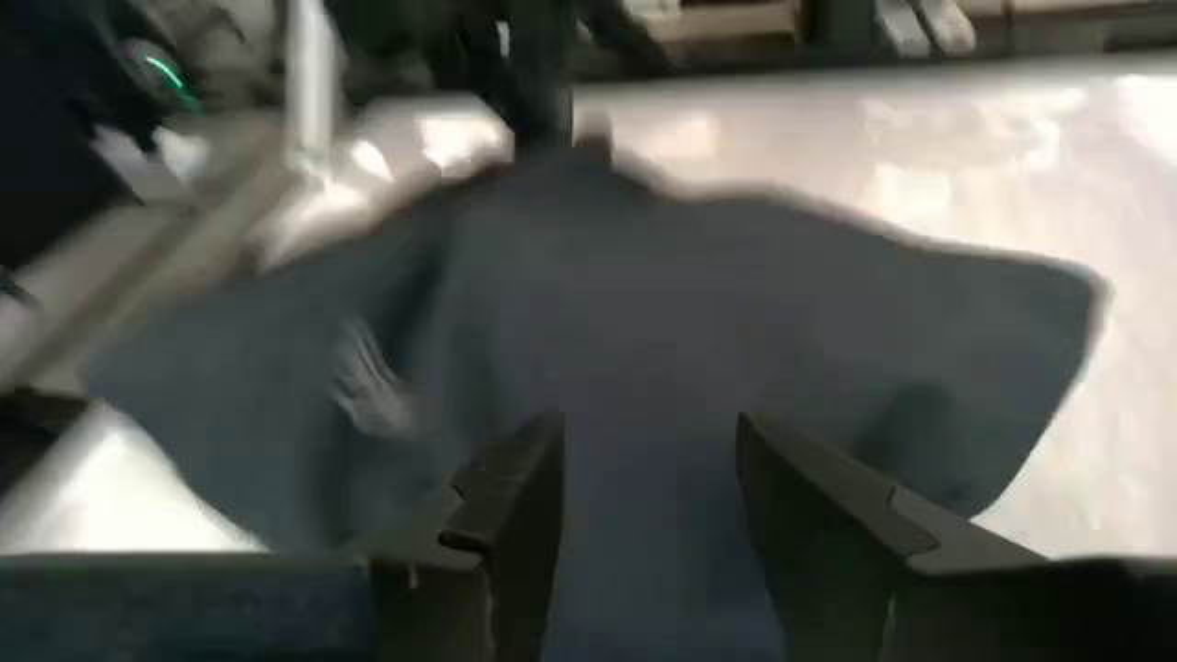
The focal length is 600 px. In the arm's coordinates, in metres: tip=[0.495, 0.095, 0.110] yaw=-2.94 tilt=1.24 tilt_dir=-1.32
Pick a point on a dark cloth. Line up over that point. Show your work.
Dark cloth: pixel (618, 304)
Where the gripper would land: (668, 616)
Gap right in the image ≈ -0.008 m
Gap up in the image ≈ 0.102 m
Image right, in the arm's axes = (cos(yaw), sin(yaw)) = (cos(-2.94), sin(-2.94)) = (-0.980, -0.200)
Image up, in the arm's axes = (-sin(yaw), cos(yaw)) = (0.200, -0.980)
Move = gap right × image right + gap up × image up = -0.008 × (-0.980, -0.200) + 0.102 × (0.200, -0.980) = (0.028, -0.098) m
Target = tip + move = (0.495, 0.095) + (0.028, -0.098) = (0.523, -0.003) m
Length of the move = √(0.028² + (-0.098)²) = 0.102 m
Lined up to begin with (within 0.02 m)? 0.102 ≥ 0.02, so no
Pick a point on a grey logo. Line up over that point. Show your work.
Grey logo: pixel (374, 396)
Where the gripper would land: (668, 616)
Gap right in the image ≈ -0.094 m
Gap up in the image ≈ 0.072 m
Image right, in the arm's axes = (cos(yaw), sin(yaw)) = (cos(-2.94), sin(-2.94)) = (-0.980, -0.200)
Image up, in the arm's axes = (-sin(yaw), cos(yaw)) = (0.200, -0.980)
Move = gap right × image right + gap up × image up = -0.094 × (-0.980, -0.200) + 0.072 × (0.200, -0.980) = (0.107, -0.052) m
Target = tip + move = (0.495, 0.095) + (0.107, -0.052) = (0.602, 0.043) m
Length of the move = √(0.107² + (-0.052)²) = 0.119 m
Lined up to begin with (within 0.02 m)? 0.119 ≥ 0.02, so no
